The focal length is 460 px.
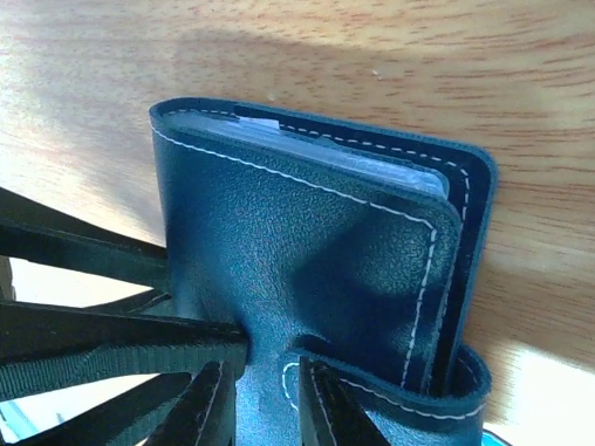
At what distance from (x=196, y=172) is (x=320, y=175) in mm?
31

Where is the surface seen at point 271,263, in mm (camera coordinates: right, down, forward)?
(-6, 9, 96)

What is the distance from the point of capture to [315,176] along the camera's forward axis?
0.080 metres

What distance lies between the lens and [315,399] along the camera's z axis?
7.6 centimetres

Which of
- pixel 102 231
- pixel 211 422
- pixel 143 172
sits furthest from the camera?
pixel 143 172

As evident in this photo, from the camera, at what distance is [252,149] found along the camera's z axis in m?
0.087

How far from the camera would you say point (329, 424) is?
2.63 inches

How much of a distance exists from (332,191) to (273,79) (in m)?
0.035

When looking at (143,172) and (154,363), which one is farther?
(143,172)

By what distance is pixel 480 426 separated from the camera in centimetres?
8.8

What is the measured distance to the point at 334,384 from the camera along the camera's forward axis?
80 millimetres

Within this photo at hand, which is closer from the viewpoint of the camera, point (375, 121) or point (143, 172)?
point (375, 121)

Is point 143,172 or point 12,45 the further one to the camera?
point 12,45

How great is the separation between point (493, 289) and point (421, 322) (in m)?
0.017

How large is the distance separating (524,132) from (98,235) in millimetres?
103

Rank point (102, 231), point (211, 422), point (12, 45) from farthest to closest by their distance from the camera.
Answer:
point (12, 45) → point (102, 231) → point (211, 422)

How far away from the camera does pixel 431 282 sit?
0.245 ft

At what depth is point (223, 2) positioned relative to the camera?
0.100 metres

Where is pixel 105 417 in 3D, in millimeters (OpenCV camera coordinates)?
(-47, 48, 109)

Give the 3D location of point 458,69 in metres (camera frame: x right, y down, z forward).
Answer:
(0.026, -0.025, 0.076)

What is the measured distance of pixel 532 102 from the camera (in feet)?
0.233

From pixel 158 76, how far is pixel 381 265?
3.28 inches
